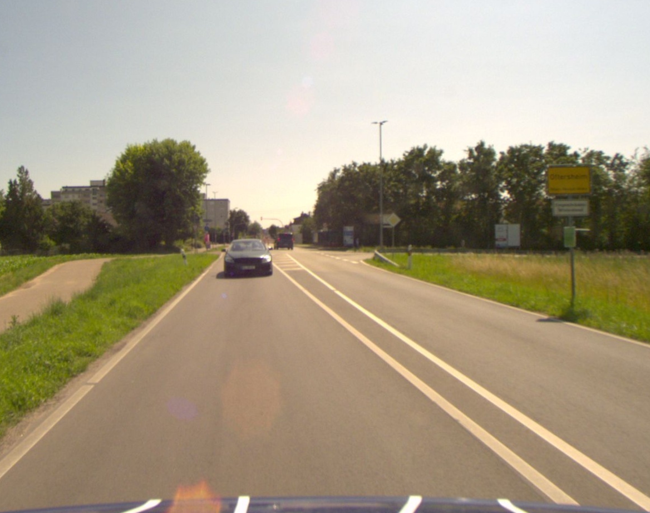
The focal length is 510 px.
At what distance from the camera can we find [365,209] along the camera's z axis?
2383 inches

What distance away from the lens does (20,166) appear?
69702mm

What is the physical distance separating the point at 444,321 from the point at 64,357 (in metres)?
6.90

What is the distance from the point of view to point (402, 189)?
6400 cm

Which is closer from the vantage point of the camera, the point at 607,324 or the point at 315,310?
the point at 607,324

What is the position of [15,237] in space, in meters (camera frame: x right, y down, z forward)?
(-45.38, -2.65, 67.81)

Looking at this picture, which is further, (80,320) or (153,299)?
(153,299)

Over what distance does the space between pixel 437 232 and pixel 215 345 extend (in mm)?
55436

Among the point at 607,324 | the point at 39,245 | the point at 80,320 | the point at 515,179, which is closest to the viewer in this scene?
the point at 80,320

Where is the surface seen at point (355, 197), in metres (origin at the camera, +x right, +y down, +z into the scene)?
(3.17, -7.22, 62.69)

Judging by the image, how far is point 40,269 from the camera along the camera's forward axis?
29.0 metres

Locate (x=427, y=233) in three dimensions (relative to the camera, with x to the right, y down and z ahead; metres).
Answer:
(10.98, -2.67, 60.20)

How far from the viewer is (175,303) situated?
1253cm

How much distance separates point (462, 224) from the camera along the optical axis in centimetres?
5999

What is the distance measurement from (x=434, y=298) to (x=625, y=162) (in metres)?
57.8

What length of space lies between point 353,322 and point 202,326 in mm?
2863

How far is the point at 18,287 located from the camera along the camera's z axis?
20.4m

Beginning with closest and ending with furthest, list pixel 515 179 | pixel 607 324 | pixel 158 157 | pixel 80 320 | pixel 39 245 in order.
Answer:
pixel 80 320 < pixel 607 324 < pixel 158 157 < pixel 515 179 < pixel 39 245

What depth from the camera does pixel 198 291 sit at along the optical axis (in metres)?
15.4

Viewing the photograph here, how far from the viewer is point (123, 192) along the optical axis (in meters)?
58.0

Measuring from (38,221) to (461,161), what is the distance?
5856cm

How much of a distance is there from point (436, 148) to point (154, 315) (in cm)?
5394

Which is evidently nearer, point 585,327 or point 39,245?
point 585,327
